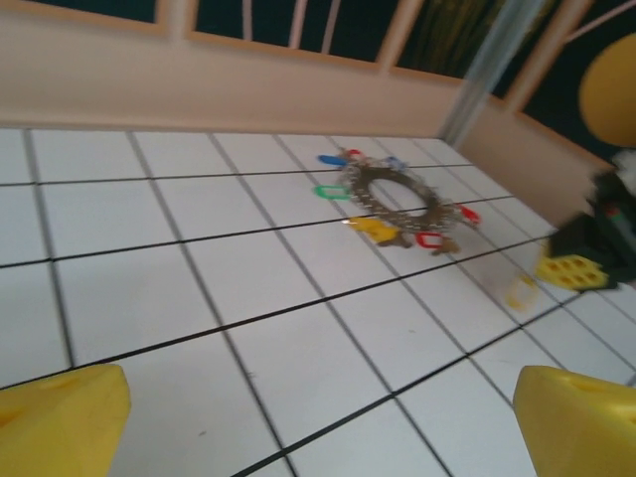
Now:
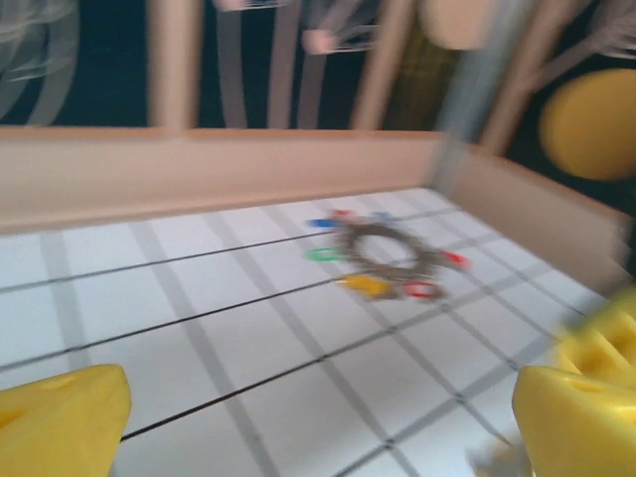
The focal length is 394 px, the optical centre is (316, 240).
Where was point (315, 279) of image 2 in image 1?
[322, 217]
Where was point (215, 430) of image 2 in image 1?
[209, 364]
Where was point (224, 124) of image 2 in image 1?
[233, 33]
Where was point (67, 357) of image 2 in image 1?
[45, 266]
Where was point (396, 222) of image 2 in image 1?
[408, 169]
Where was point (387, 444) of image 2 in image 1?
[392, 395]
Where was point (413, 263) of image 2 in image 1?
[425, 213]
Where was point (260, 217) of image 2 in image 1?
[266, 145]
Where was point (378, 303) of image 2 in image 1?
[386, 249]
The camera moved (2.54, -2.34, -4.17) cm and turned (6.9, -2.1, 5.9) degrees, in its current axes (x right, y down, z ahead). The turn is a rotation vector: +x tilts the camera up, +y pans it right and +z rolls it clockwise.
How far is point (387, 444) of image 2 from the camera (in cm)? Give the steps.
Same point in image 1: (392, 395)
Lens distortion: small
Corrected for the turn = (392, 395) rotated by (-6.9, 2.1, -5.9) degrees = (431, 444)
Parallax in x = 431 - 387 = 44 px
Pixels from centre = 431 - 316 = 115 px
Depth = (focal length × move right - pixels from centre × move ahead) / parallax = (394 × 2.54 - 115 × (-4.17)) / 44 = (1000.76 - (-479.55)) / 44 = 1480.31 / 44 = 33.6 cm
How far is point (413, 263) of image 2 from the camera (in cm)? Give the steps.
Same point in image 1: (425, 213)
Lens distortion: small
Corrected for the turn = (425, 213) rotated by (-6.9, 2.1, -5.9) degrees = (439, 248)
Parallax in x = 439 - 413 = 26 px
Pixels from centre = 439 - 316 = 123 px
Depth = (focal length × move right - pixels from centre × move ahead) / parallax = (394 × 2.54 - 123 × (-4.17)) / 26 = (1000.76 - (-512.91)) / 26 = 1513.67 / 26 = 58.2 cm
